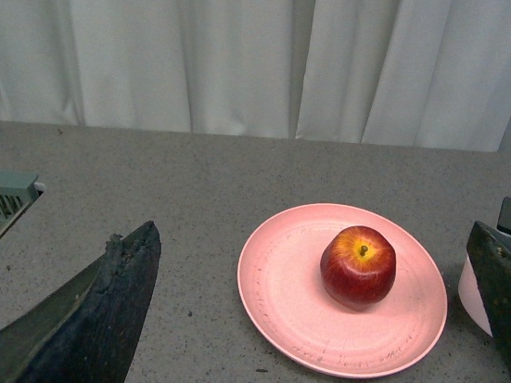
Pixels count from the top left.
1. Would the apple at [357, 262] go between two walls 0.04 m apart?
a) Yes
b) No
b
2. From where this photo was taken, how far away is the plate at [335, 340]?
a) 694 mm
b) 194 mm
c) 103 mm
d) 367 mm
d
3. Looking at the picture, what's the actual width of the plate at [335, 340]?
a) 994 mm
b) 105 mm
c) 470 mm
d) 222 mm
d
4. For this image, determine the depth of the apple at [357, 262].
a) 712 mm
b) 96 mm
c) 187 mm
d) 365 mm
d
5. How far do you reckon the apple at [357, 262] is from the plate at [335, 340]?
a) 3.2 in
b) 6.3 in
a
